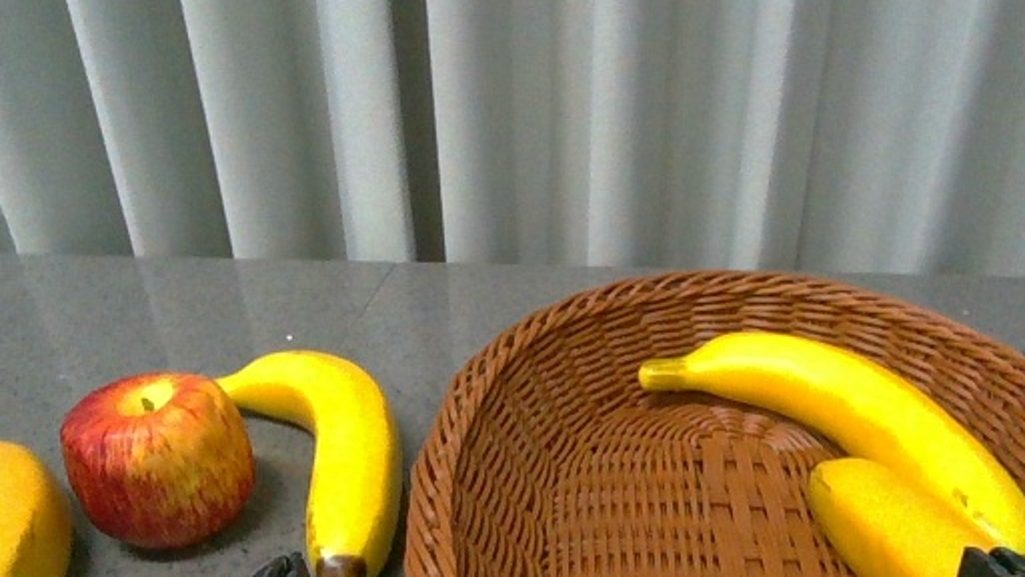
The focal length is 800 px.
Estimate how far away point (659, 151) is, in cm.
61.3
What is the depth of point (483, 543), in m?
0.288
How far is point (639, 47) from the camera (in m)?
0.557
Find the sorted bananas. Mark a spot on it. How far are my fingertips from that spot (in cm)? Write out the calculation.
Where the fingertips would meet: at (609, 571), depth ≈ 10.0 cm
Sorted bananas: at (845, 405), depth ≈ 36.2 cm
Ahead = object depth - fingertip depth = 36.2 - 10.0 = 26.2 cm
Right of the fingertips ≈ 12.8 cm
Down from the fingertips ≈ -1.7 cm
Total distance = √(ahead² + right² + down²) = √(26.2² + 12.8² + (-1.7)²) = 29.2 cm
